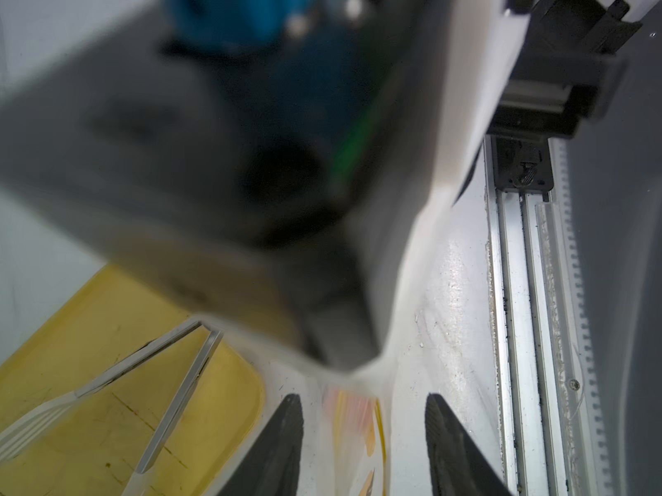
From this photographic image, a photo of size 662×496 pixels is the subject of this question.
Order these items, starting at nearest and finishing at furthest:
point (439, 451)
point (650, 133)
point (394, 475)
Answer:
point (439, 451) < point (394, 475) < point (650, 133)

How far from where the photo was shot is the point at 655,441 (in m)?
0.248

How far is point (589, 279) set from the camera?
0.287m

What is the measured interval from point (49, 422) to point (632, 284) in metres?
0.607

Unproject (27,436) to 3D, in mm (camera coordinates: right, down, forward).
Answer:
(-271, 159, 277)

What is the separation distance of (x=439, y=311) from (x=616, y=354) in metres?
0.191

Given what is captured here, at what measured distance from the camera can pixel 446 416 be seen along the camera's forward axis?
3.11 inches

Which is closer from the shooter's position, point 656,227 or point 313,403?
point 313,403

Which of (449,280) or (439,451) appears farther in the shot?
(449,280)

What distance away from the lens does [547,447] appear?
0.255 meters

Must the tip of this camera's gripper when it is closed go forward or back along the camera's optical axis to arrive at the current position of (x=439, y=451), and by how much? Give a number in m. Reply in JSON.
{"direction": "back", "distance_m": 0.021}

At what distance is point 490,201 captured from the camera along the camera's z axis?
12.53 inches

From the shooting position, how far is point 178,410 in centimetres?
26.6

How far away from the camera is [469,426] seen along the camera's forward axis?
0.263 metres

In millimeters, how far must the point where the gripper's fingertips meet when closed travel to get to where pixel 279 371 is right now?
209

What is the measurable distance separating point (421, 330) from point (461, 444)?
0.230m

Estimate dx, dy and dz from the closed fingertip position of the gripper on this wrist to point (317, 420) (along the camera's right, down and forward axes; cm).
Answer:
(-2.0, 10.7, 17.7)

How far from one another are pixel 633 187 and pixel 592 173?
5.2 centimetres

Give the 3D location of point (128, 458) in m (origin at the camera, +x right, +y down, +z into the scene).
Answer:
(-0.182, 0.179, 0.270)

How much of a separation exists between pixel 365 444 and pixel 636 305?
1.070 feet

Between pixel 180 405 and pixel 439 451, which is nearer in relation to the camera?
pixel 439 451

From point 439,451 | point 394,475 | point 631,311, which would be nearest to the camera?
point 439,451

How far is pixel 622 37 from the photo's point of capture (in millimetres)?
221

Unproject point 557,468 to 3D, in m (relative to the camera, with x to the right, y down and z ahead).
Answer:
(0.220, 0.201, 0.249)

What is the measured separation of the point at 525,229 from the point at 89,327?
47.8 centimetres

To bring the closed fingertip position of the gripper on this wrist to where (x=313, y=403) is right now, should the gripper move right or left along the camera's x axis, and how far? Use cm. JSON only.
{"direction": "left", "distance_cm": 2.5}

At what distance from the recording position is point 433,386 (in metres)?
0.273
